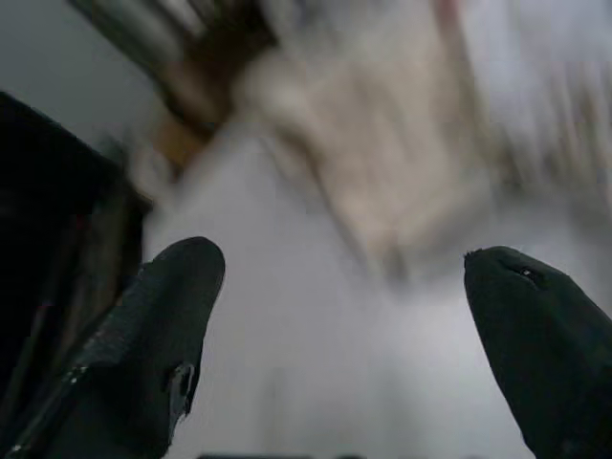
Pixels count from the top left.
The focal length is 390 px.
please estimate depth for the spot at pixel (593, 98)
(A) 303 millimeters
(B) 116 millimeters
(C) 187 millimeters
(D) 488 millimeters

C

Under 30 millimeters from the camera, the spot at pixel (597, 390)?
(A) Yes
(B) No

B

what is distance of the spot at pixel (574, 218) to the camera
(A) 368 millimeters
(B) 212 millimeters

B

